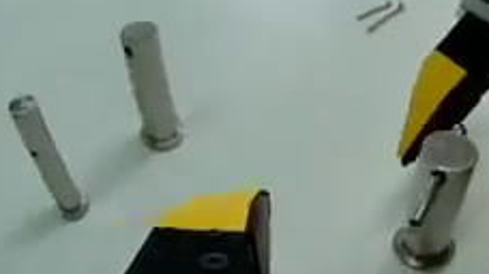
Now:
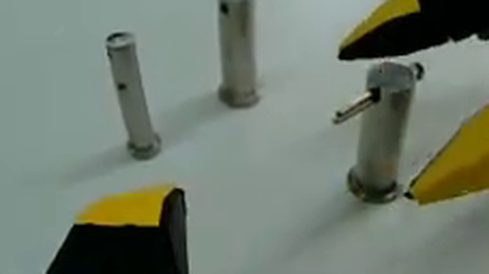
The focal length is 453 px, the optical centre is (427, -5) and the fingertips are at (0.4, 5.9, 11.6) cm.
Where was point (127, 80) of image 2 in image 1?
[38, 146]
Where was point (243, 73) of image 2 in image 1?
[161, 115]
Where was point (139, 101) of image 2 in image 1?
[56, 165]
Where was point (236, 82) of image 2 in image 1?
[156, 124]
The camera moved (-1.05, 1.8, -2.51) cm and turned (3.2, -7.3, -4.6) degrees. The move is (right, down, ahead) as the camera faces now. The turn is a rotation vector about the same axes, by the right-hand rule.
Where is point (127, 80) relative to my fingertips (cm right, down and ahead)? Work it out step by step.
Same point in image 1: (38, 146)
Lens distortion: too large to triangulate
Depth by eye ≈ 16.2 cm
Right of the camera ≈ -13.0 cm
Down from the camera ≈ 3.6 cm
From the fingertips = (right, down, depth) - fingertips = (-13.0, 3.6, 16.2) - (0.4, 5.9, 11.6) = (-13.4, -2.3, 4.6) cm
Between the fingers? no
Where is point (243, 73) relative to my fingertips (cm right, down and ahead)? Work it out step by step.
Same point in image 1: (161, 115)
Lens distortion: too large to triangulate
Depth by eye ≈ 22.8 cm
Right of the camera ≈ -10.0 cm
Down from the camera ≈ 4.2 cm
From the fingertips = (right, down, depth) - fingertips = (-10.0, 4.2, 22.8) - (0.4, 5.9, 11.6) = (-10.4, -1.7, 11.2) cm
Between the fingers? no
